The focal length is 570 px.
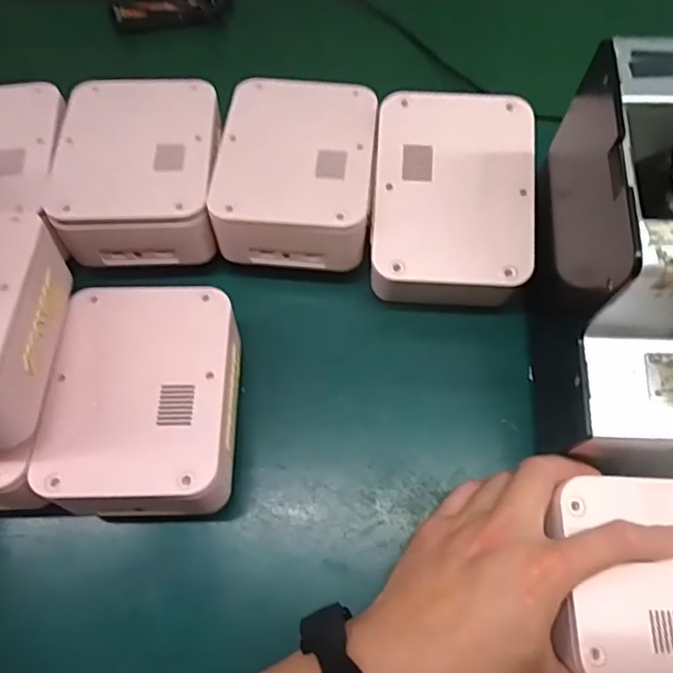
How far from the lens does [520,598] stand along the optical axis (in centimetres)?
24.0

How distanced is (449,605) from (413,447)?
0.121 metres

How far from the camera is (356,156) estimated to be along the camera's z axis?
14.69 inches

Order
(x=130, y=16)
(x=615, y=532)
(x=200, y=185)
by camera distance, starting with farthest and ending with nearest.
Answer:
1. (x=130, y=16)
2. (x=200, y=185)
3. (x=615, y=532)

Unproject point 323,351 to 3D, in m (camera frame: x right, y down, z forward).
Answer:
(-0.008, 0.011, 0.378)

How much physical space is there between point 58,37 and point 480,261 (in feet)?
1.951

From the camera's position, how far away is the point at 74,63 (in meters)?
0.684

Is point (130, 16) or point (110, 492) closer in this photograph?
point (110, 492)

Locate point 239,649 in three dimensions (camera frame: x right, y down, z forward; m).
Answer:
(-0.056, 0.181, 0.319)

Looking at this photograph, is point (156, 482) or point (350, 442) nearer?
point (156, 482)

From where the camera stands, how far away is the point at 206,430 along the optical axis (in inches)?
11.88

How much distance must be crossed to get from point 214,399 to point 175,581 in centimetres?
11.4

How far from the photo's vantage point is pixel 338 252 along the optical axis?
36.8 cm

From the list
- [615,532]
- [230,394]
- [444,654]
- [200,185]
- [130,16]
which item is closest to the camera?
[444,654]

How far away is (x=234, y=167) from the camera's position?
0.372m

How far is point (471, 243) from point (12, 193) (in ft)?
0.918

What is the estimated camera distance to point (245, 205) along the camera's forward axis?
35.4 centimetres

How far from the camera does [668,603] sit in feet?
0.874

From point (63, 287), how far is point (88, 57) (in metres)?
0.488

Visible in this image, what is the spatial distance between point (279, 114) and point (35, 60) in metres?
0.412

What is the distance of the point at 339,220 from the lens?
35.0cm

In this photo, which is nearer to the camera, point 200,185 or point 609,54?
point 609,54

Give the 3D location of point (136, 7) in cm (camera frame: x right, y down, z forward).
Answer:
(-16.6, -27.2, 50.0)
